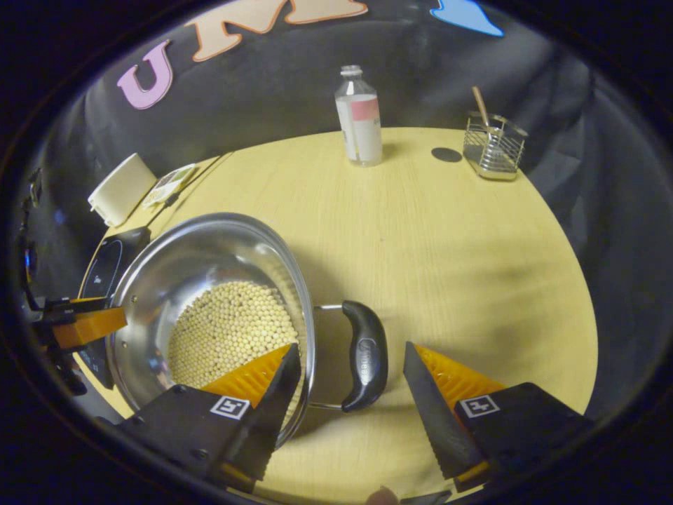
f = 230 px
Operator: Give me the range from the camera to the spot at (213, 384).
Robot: Approximately 83 millimeters.
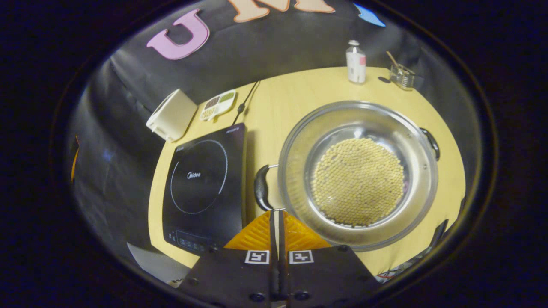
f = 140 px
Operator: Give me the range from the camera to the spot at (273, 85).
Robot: Approximately 472 millimeters.
